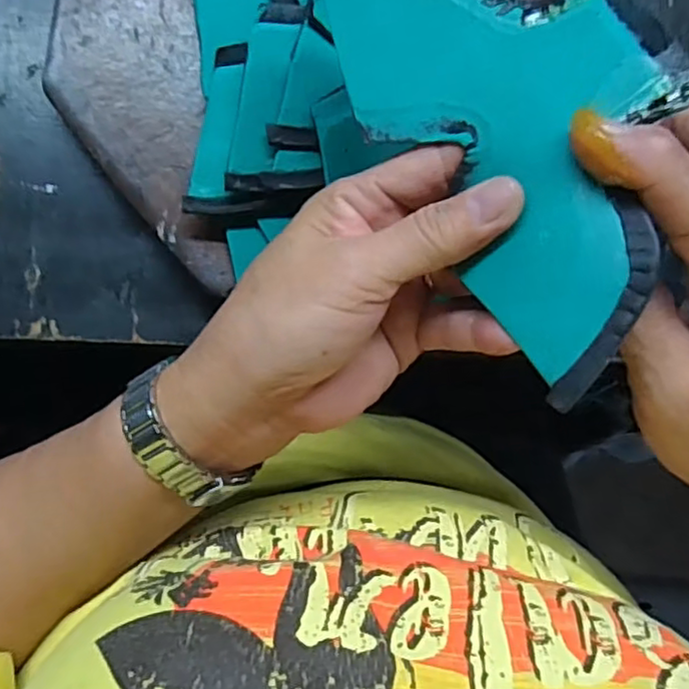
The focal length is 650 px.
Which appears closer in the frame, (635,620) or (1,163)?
(635,620)

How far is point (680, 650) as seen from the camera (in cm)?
22.4

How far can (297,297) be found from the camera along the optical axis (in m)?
0.208

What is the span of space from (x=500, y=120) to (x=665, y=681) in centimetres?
18.2

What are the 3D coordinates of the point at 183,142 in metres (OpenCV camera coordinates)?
(-0.079, -0.096, 0.303)

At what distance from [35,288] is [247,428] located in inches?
6.09

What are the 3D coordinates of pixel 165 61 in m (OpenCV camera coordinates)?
(-0.087, -0.134, 0.302)

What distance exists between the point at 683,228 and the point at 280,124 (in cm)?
15.9

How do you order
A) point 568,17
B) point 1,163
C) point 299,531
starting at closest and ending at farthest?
point 568,17 → point 299,531 → point 1,163

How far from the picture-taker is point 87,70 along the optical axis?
0.294 meters

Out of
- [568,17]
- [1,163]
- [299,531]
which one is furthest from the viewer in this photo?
[1,163]

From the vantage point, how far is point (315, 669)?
18.8 centimetres

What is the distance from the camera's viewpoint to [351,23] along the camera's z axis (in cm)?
22.7

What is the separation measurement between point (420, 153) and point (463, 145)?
0.014 meters

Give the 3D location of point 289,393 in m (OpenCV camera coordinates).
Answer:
(-0.020, 0.016, 0.218)

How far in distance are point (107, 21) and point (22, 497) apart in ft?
0.716

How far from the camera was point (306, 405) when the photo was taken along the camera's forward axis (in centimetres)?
22.8

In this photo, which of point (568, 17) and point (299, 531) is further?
point (299, 531)

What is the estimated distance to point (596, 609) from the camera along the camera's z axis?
0.760 feet

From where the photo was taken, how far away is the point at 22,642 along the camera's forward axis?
250mm

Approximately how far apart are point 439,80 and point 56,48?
0.188 m

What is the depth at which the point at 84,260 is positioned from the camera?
1.033 ft

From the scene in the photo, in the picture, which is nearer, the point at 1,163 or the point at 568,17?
the point at 568,17
